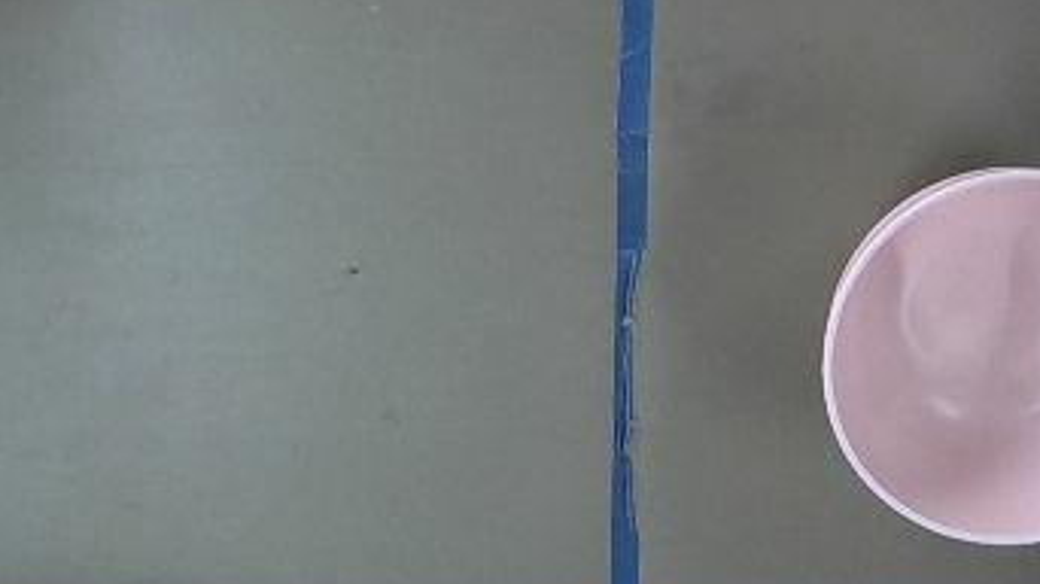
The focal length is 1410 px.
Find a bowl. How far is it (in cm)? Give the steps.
Pixel: (1020, 326)
Edges: (1020, 168), (1020, 542)
Size in pixels = 542 − 168 = 374 px
True size ≈ 11.6 cm
Depth = focal length × true size / size in pixels = 1410 × 11.6 / 374 = 43.7 cm
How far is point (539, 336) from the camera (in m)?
0.473
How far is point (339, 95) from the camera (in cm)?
45.5
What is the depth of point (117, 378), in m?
0.472
